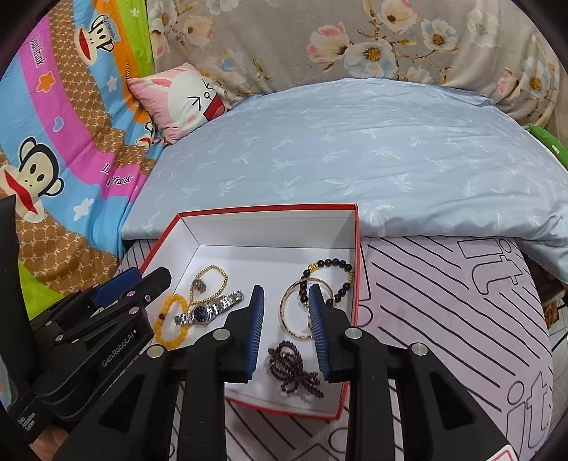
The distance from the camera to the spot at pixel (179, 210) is 13.0 in.
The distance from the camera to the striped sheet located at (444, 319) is 6.3 in.
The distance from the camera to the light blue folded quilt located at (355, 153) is 13.3 in.
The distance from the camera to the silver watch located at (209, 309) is 8.8 in.
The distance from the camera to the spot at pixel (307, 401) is 5.7 in.
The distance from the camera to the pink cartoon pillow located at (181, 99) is 25.4 in.
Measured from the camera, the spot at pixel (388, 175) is 10.8 in away.
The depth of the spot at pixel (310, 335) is 7.5 in.
